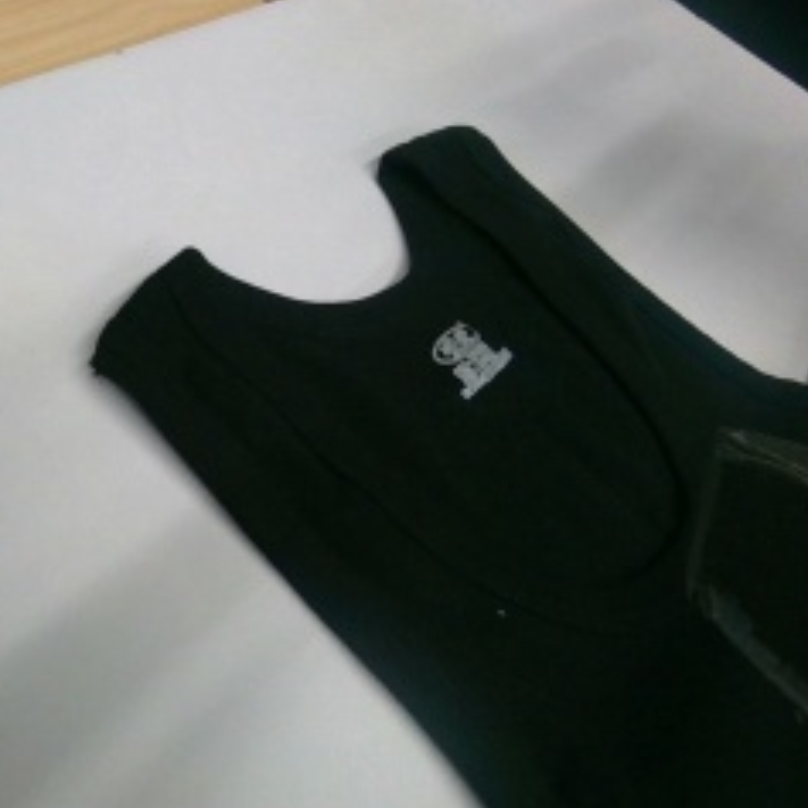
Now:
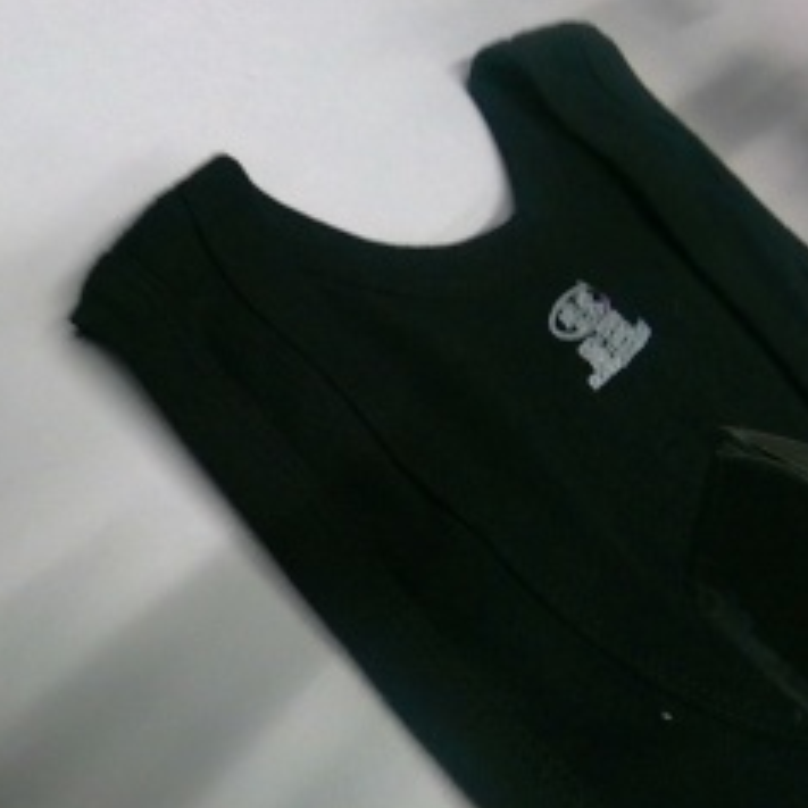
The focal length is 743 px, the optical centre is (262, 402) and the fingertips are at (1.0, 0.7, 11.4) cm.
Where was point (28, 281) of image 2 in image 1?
[61, 338]
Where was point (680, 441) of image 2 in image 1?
[530, 433]
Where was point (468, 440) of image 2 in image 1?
[368, 436]
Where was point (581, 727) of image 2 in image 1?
[439, 619]
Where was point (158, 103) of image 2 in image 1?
[144, 210]
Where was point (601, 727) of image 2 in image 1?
[453, 619]
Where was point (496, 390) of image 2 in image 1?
[389, 401]
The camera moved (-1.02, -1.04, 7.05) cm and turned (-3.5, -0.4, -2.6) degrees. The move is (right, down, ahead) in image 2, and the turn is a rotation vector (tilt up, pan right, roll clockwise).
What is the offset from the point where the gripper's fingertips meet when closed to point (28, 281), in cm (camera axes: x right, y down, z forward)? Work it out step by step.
Same point in image 1: (61, 338)
Lens distortion: small
With the camera's turn undone = (61, 338) rotated by (3.5, 0.4, 2.6) degrees = (69, 283)
Disparity in x = 69 − 28 = 41 px
Pixels from centre = 69 − 262 = -193 px
Depth = (focal length × move right − pixels from centre × move ahead) / disparity = (743 × (-1.02) − (-193) × 7.05) / 41 = (-757.86 − (-1360.65)) / 41 = 602.79 / 41 = 14.7 cm
Right of the camera = (x − centre x) × depth / focal length = (28 − 262) × 14.7 / 743 = -4.6 cm
Down from the camera = (y − centre y) × depth / focal length = (281 − 402) × 14.7 / 743 = -2.4 cm
From the fingertips = (right, down, depth) − fingertips = (-4.6, -2.4, 14.7) − (1.0, 0.7, 11.4) = (-5.6, -3.1, 3.3) cm
Between the fingers? no
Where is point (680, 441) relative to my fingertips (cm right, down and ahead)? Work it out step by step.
Same point in image 1: (530, 433)
Lens distortion: small
With the camera's turn undone = (530, 433) rotated by (3.5, 0.4, 2.6) degrees = (535, 400)
Disparity in x = 535 − 680 = -145 px
Pixels from centre = 535 − 262 = 273 px
Depth = (focal length × move right − pixels from centre × move ahead) / disparity = (743 × (-1.02) − 273 × 7.05) / (-145) = (-757.86 − 1924.65) / (-145) = -2682.51 / (-145) = 18.5 cm
Right of the camera = (x − centre x) × depth / focal length = (680 − 262) × 18.5 / 743 = 10.4 cm
Down from the camera = (y − centre y) × depth / focal length = (441 − 402) × 18.5 / 743 = 1.0 cm
From the fingertips = (right, down, depth) − fingertips = (10.4, 1.0, 18.5) − (1.0, 0.7, 11.4) = (9.4, 0.3, 7.1) cm
Between the fingers? no
